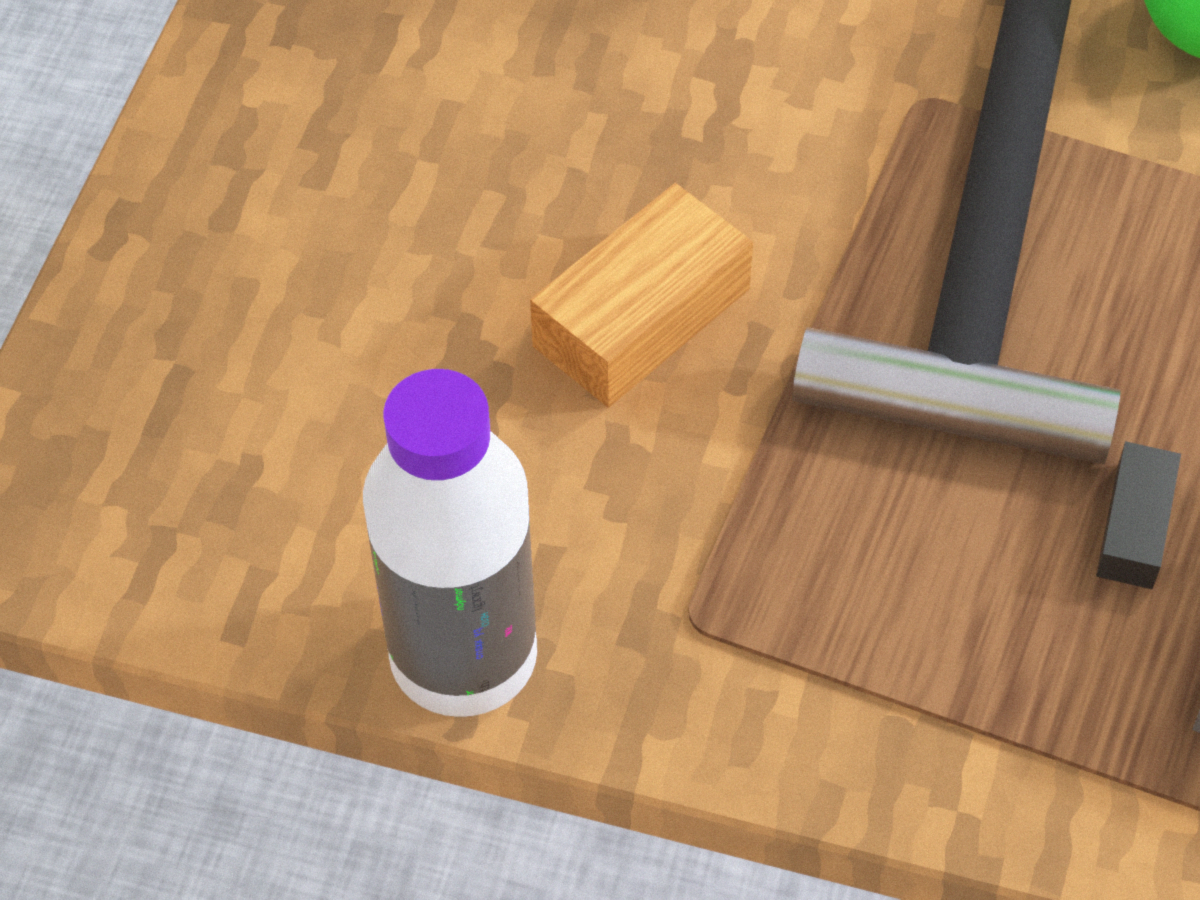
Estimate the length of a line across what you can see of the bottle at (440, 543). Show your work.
Real size ≈ 4.8 cm
Edge pixels: (370, 548), (529, 537)
Apparent size = √((529 − 370)² + (548 − 537)²) = 159 px
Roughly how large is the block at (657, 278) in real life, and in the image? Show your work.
Real size ≈ 8.0 cm
Edge pixels: (556, 364), (726, 221)
Apparent size = √((726 − 556)² + (364 − 221)²) = 222 px
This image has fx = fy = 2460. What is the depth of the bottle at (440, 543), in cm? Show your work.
Distance = focal length × real size / apparent size = 2460 × 4.8 / 159 = 74.3 cm
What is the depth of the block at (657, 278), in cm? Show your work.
Distance = focal length × real size / apparent size = 2460 × 8.0 / 222 = 88.6 cm
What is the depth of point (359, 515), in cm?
85.0
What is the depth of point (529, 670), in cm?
81.2
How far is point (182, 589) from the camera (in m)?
0.835
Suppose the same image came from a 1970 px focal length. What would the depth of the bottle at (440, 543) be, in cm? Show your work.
Distance = focal length × real size / apparent size = 1970 × 4.8 / 159 = 59.5 cm
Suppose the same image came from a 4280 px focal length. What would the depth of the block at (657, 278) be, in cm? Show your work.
Distance = focal length × real size / apparent size = 4280 × 8.0 / 222 = 154.2 cm
